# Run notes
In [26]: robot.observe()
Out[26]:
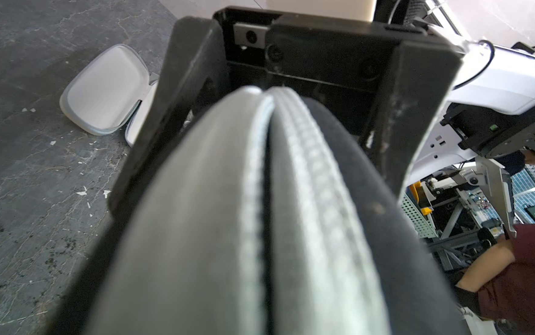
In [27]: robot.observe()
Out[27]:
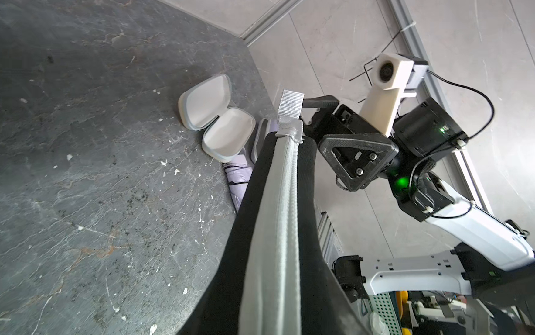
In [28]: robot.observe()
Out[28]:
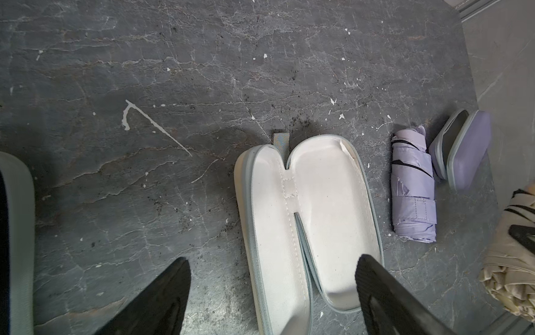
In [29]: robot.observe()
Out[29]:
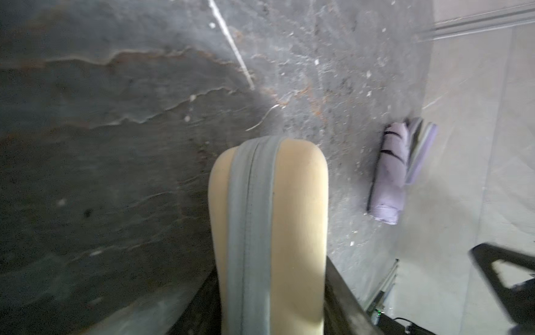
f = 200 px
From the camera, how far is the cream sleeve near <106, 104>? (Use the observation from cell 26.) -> 315 millimetres
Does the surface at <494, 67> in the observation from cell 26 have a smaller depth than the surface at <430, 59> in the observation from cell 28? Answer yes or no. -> Yes
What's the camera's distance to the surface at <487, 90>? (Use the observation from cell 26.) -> 228 millimetres
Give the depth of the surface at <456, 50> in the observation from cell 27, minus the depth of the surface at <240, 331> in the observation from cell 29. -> 472 millimetres
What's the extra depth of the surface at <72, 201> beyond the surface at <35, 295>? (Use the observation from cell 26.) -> 49 millimetres
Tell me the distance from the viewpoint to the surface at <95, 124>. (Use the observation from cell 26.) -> 293 millimetres
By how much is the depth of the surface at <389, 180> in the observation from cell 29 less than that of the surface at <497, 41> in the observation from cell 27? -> 178 millimetres
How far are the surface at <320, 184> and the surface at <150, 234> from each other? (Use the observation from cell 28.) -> 187 millimetres
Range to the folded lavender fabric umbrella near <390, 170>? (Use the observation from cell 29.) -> 330 millimetres
